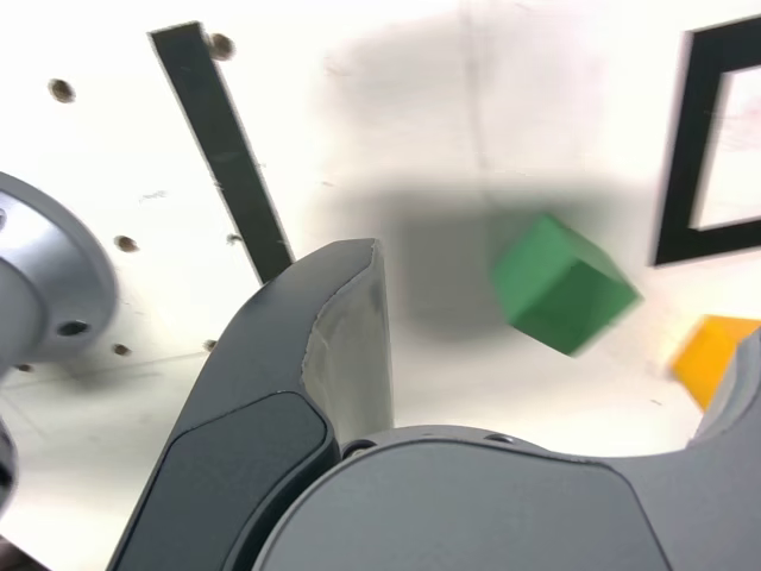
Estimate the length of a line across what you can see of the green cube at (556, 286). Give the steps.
Real size ≈ 5.4 cm
Edge pixels: (515, 242), (598, 333)
Size in the image = √((598 − 515)² + (333 − 242)²) = 123 px
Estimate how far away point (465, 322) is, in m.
0.25
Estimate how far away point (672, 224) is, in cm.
21.4
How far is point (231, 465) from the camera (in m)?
0.07
